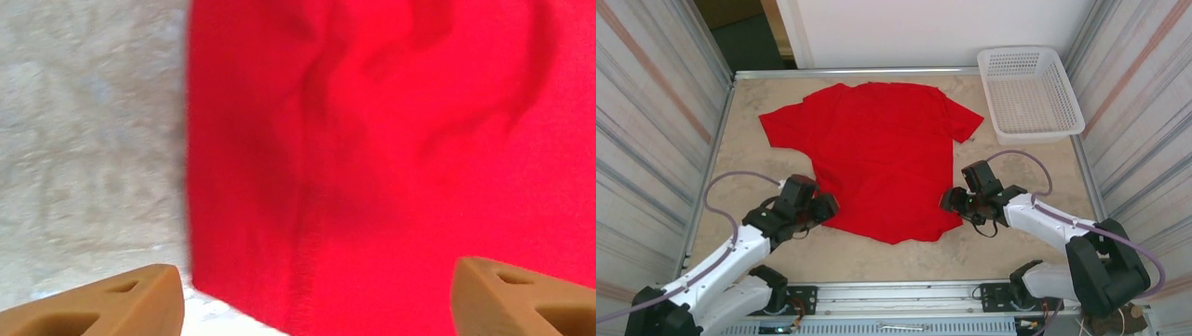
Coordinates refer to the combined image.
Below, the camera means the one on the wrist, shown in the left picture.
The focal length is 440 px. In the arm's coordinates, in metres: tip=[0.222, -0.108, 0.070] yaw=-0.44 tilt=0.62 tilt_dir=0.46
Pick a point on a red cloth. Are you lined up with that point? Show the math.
Red cloth: at (428, 78)
Spot straight below the gripper: (244, 227)
Gap right in the image ~ 0.069 m
Gap up in the image ~ 0.052 m
Image right, in the arm's axes = (cos(yaw), sin(yaw)) = (cos(-0.44), sin(-0.44)) = (0.905, -0.426)
Image up, in the arm's axes = (-sin(yaw), cos(yaw)) = (0.426, 0.905)
Move = gap right * image right + gap up * image up = 0.069 * (0.905, -0.426) + 0.052 * (0.426, 0.905) = (0.085, 0.018) m
New position = tip + move = (0.222, -0.108) + (0.085, 0.018) = (0.307, -0.090) m
Distance to move = sqrt(0.085**2 + 0.018**2) = 0.087 m
Lined up (within 0.02 m)? 0.087 >= 0.02, so no
